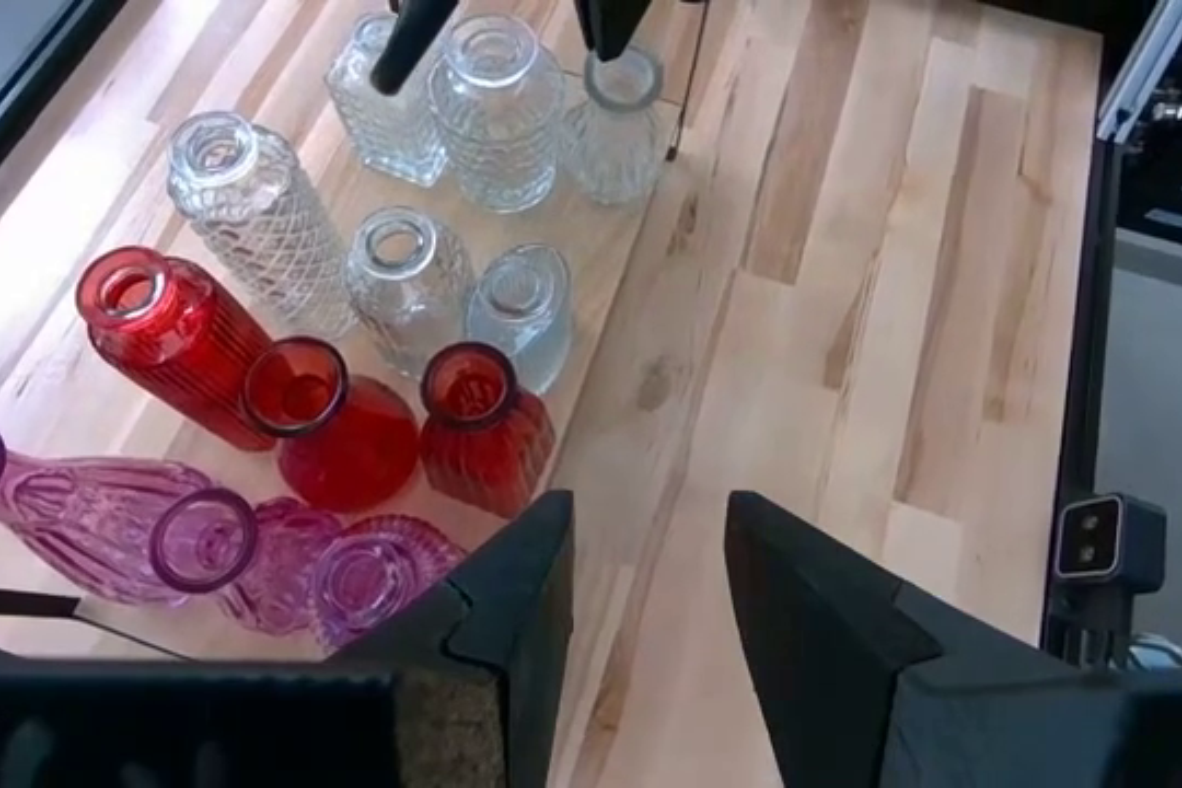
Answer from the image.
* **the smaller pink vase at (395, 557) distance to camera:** 24.8 centimetres.
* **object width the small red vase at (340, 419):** 5.8 centimetres.
